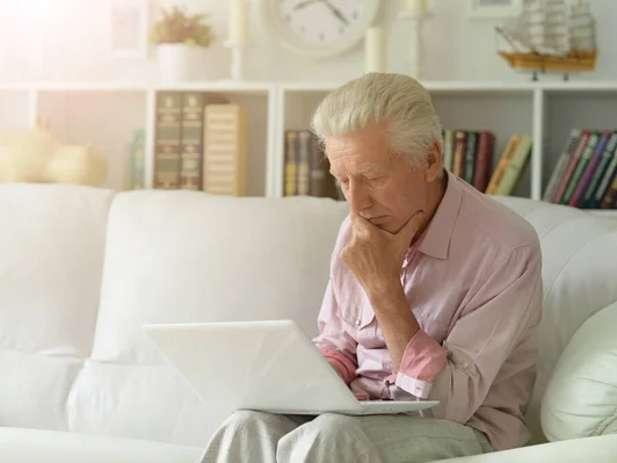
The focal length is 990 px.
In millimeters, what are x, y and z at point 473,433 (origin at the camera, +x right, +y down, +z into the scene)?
(280, 341, 1678)

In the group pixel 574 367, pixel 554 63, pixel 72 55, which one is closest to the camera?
pixel 574 367

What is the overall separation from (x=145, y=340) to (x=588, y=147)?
1.32 m

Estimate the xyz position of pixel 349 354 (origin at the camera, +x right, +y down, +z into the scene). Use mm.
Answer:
(80, 237, 1915)

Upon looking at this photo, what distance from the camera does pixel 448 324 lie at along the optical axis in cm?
171

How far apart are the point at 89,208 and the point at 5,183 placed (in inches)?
12.6

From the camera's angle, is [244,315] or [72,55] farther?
[72,55]

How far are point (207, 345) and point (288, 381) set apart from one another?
13 cm

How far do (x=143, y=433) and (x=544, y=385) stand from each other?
89 cm

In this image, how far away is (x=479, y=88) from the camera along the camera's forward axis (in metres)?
2.81

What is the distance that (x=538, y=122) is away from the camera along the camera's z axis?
9.05 ft

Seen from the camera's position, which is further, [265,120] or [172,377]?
[265,120]

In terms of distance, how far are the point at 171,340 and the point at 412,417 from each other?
1.36 feet

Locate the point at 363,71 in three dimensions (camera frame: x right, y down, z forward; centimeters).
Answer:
(17, -50, 309)

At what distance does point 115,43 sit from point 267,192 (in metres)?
0.82

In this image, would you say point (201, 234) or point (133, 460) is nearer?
point (133, 460)

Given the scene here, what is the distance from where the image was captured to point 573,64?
281 cm

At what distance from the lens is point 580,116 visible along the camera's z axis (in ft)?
9.74

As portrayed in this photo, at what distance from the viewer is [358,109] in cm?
169

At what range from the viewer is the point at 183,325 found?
1488 mm

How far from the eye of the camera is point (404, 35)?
3079mm

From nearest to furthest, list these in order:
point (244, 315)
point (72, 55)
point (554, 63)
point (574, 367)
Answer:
point (574, 367)
point (244, 315)
point (554, 63)
point (72, 55)

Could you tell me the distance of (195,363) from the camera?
1.56 m
